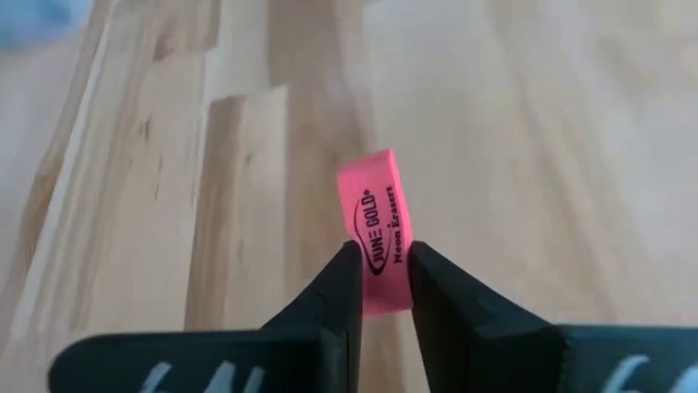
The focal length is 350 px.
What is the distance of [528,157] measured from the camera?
0.476ft

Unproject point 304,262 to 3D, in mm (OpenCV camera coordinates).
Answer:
(-21, 27, 146)

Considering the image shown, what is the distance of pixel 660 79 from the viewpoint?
0.148m

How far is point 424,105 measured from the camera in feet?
0.542

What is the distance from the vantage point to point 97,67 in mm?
224

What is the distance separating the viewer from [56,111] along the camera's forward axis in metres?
0.214

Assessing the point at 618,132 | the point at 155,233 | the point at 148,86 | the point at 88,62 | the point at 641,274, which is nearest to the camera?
the point at 641,274

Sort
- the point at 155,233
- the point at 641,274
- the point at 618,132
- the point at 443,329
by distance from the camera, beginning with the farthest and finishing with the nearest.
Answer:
the point at 155,233 > the point at 618,132 > the point at 641,274 > the point at 443,329

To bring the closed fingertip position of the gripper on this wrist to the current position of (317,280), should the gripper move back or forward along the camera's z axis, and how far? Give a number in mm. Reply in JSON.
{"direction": "back", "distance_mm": 31}

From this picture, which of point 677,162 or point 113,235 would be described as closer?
point 677,162

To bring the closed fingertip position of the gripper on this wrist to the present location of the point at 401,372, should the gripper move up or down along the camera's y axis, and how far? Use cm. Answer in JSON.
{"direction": "down", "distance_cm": 4.3}

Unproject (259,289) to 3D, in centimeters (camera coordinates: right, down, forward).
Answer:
(-4.0, 3.8, 14.5)

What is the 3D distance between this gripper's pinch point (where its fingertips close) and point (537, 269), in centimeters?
5.9

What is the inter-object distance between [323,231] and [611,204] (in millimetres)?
111

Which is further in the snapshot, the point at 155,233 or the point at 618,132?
the point at 155,233

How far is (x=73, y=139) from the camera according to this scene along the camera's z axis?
202mm

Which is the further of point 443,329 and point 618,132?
point 618,132

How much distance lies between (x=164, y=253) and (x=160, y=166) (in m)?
0.048

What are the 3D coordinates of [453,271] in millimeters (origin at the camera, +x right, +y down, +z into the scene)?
(23, 18, 84)

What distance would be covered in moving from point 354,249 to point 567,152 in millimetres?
102

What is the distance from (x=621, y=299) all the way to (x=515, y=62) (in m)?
0.109

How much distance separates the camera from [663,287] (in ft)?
0.386

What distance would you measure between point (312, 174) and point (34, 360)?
0.472 feet

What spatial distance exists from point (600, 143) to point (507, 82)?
0.154 ft

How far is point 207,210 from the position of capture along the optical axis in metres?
0.165

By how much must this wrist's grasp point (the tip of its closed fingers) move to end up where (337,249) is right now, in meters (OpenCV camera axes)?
(-0.018, 0.003, 0.036)

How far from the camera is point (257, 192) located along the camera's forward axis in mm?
164
